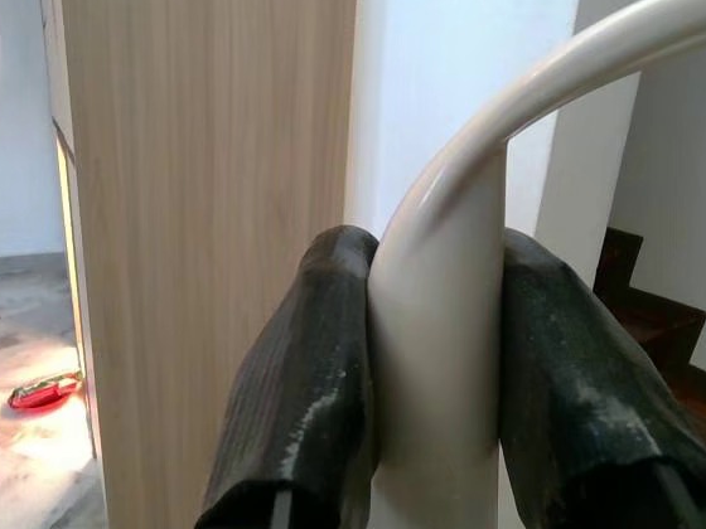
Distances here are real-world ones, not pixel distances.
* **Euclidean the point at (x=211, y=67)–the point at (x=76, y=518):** 1.00 m
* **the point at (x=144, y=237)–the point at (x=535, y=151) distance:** 0.60 m
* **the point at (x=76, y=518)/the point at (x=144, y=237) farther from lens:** the point at (x=76, y=518)
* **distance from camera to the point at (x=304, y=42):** 0.85 m
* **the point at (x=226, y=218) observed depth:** 0.87 m
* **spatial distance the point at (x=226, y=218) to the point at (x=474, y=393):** 0.84 m
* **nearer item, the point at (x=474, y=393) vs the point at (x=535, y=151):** the point at (x=474, y=393)
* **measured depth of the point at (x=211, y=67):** 0.79 m
